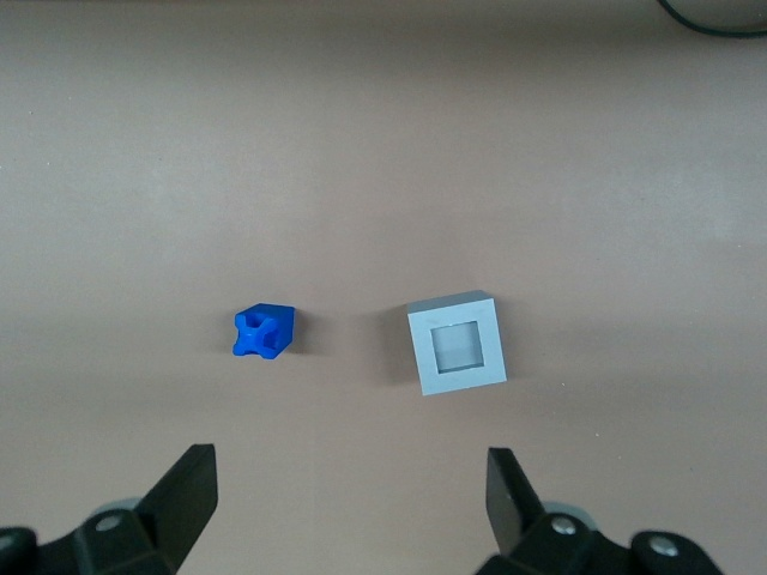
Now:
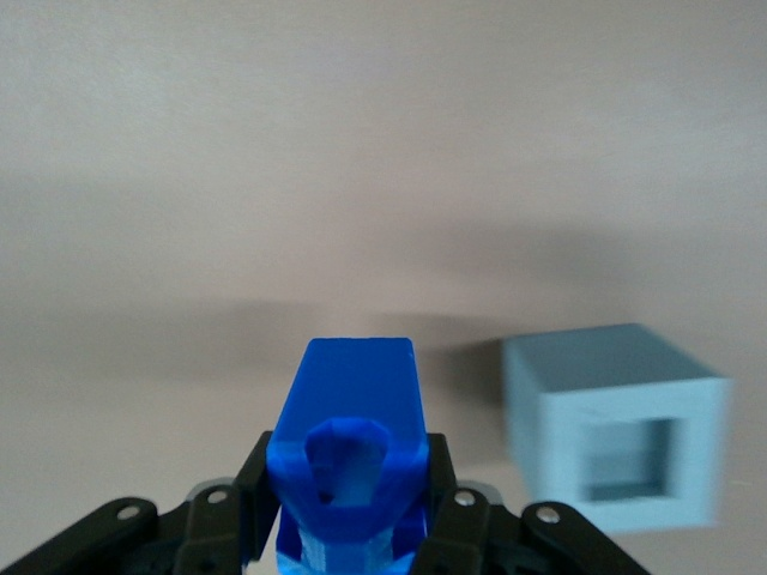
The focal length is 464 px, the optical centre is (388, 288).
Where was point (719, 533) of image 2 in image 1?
[561, 420]
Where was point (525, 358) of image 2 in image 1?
[411, 307]
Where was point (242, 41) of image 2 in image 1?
[261, 167]
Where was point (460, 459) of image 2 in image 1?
[393, 379]
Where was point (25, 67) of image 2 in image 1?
[163, 189]
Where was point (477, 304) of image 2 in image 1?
[390, 286]
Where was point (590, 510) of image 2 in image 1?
[444, 377]
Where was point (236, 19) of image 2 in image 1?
[258, 158]
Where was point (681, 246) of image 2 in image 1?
[495, 245]
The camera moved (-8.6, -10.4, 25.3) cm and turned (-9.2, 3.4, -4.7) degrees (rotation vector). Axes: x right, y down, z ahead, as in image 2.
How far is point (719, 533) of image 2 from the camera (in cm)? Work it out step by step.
Same point in image 1: (561, 420)
Lens distortion: small
With the camera's turn undone = (561, 420) rotated by (9.2, -3.4, 4.7) degrees = (517, 352)
Parallax in x = 517 - 719 = -202 px
Pixels from centre = 517 - 388 = 129 px
Depth = (focal length * move right - pixels from centre * move ahead) / parallax = (464 * (-8.6) - 129 * 25.3) / (-202) = (-3990.4 - 3263.7) / (-202) = -7254.1 / (-202) = 35.9 cm
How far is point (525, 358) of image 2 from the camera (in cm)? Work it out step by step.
Same point in image 1: (411, 307)
Lens distortion: small
With the camera's turn undone = (411, 307) rotated by (9.2, -3.4, 4.7) degrees = (385, 233)
Parallax in x = 385 - 525 = -140 px
Pixels from centre = 385 - 388 = -3 px
Depth = (focal length * move right - pixels from centre * move ahead) / parallax = (464 * (-8.6) - (-3) * 25.3) / (-140) = (-3990.4 - (-75.9)) / (-140) = -3914.5 / (-140) = 28.0 cm
